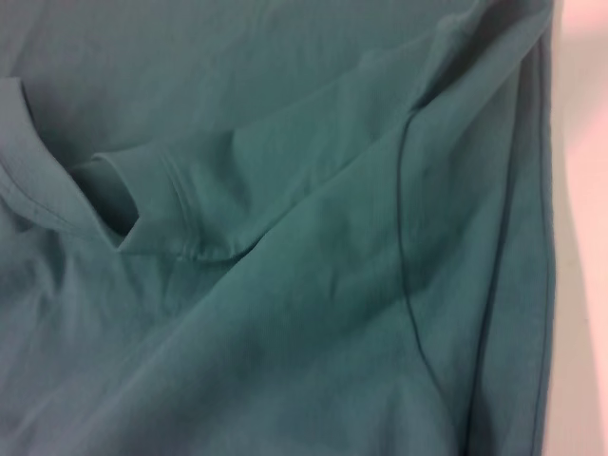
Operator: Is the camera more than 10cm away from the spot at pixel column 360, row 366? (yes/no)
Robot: Yes
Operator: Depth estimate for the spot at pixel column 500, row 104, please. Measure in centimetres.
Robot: 26.5cm
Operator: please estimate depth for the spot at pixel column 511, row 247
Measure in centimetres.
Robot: 23.6cm
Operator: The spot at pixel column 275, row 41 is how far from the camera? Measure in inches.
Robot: 13.1in
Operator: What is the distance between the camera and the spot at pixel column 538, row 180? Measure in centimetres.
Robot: 24.4cm
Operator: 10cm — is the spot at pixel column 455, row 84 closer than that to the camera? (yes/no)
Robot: No
